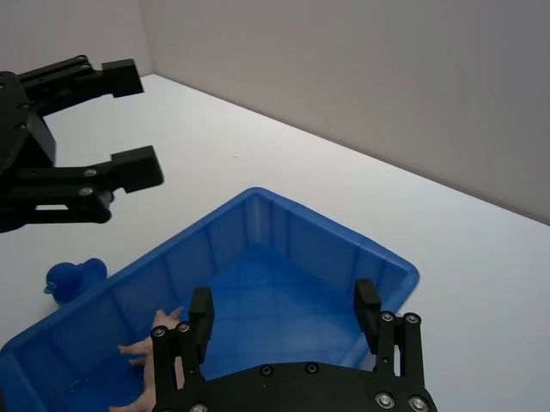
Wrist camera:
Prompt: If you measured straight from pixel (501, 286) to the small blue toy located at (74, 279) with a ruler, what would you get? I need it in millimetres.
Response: I get 403 millimetres.

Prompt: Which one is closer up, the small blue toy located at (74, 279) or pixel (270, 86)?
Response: The small blue toy located at (74, 279) is in front.

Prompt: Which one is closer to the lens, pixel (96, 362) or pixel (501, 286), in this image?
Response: Should be pixel (96, 362).

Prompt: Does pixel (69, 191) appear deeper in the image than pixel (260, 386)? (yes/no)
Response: yes

